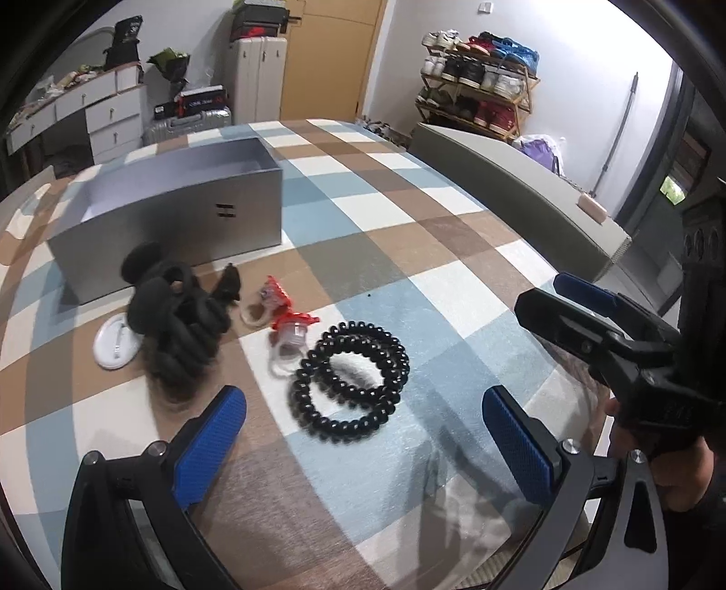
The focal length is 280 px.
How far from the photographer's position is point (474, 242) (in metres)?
0.27

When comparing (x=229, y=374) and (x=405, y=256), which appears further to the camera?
(x=405, y=256)

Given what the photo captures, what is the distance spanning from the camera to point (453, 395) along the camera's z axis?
0.15 m

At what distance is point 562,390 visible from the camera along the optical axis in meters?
0.17

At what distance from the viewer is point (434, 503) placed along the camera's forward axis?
0.11m

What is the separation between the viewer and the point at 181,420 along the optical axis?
0.11m

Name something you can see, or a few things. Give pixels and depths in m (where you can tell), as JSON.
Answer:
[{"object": "checked tablecloth", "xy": [408, 254], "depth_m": 0.229}, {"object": "white round disc", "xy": [115, 338]}, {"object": "grey open box", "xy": [181, 209], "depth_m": 0.142}]

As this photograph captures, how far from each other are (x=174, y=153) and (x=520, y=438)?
0.30 m

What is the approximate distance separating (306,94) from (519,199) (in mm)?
2172

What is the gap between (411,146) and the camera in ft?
1.59

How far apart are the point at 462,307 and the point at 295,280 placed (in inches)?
4.82

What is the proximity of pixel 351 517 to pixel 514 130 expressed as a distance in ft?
5.28

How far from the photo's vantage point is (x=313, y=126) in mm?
470

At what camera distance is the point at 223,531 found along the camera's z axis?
83 millimetres

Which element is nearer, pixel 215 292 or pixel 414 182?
pixel 215 292

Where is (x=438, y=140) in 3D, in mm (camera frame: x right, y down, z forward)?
(136, -308, 428)

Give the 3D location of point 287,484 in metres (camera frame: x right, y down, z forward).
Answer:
(-0.035, 0.079, 0.106)
